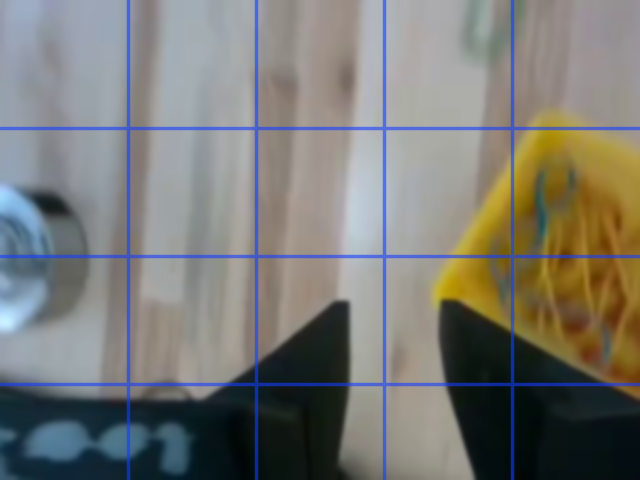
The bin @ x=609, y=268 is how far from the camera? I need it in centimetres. approximately 23.3 cm
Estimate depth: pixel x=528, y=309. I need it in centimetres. approximately 24.3 cm
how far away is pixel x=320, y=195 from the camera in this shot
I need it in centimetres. approximately 31.0 cm
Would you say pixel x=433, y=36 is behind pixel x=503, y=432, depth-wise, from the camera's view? yep
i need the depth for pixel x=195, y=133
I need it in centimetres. approximately 35.2 cm
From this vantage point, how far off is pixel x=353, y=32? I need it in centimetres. approximately 29.9 cm
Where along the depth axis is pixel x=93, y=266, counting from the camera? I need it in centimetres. approximately 39.5 cm
